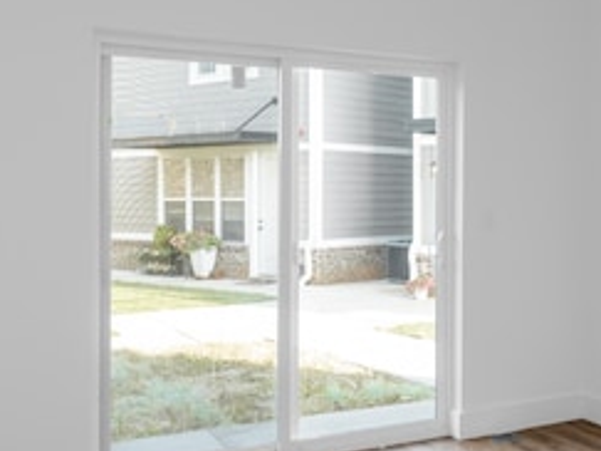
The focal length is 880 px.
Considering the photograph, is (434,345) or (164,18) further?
(434,345)

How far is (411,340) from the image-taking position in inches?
195

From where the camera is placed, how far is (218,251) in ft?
14.9

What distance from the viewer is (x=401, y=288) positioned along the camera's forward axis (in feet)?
16.1

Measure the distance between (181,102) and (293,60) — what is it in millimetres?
591

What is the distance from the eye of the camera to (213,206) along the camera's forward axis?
4540 millimetres

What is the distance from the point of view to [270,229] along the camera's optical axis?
15.1 ft

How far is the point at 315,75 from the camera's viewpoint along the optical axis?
4.64 metres

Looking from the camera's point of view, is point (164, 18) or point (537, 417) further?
point (537, 417)

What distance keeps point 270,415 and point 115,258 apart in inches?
43.1

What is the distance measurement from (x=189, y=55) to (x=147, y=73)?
0.69 ft

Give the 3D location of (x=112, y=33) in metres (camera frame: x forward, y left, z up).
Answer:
(4.21, 0.83, 0.88)

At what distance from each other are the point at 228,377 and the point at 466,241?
1426 mm

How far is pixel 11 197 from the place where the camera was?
4.05 metres

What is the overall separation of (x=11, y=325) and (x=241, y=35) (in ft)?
5.32

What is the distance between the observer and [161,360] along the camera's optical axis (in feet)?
14.7

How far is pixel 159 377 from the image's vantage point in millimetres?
4480

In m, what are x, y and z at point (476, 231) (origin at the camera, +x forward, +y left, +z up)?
(4.86, -0.98, -0.04)

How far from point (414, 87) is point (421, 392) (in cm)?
170

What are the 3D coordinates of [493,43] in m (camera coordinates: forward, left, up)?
(4.86, -1.09, 1.04)
